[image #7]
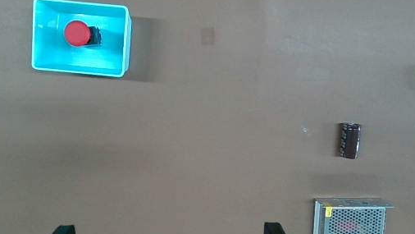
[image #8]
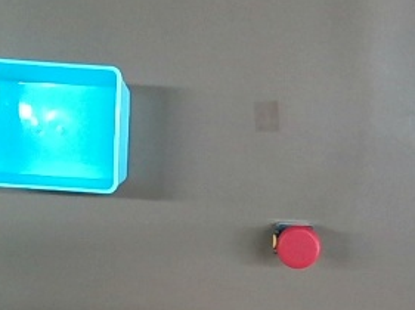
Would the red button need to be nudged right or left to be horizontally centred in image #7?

right

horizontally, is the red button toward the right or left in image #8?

right

